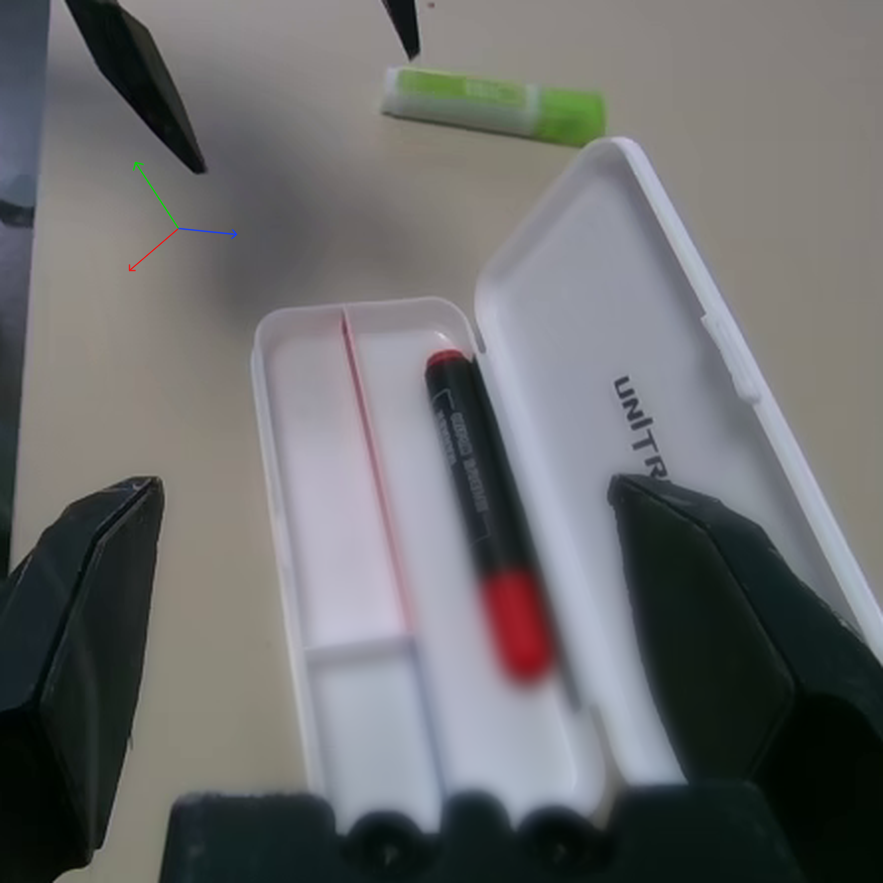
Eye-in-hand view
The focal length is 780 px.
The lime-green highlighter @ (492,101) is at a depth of 0.37 m.
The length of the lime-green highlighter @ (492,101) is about 0.11 m.
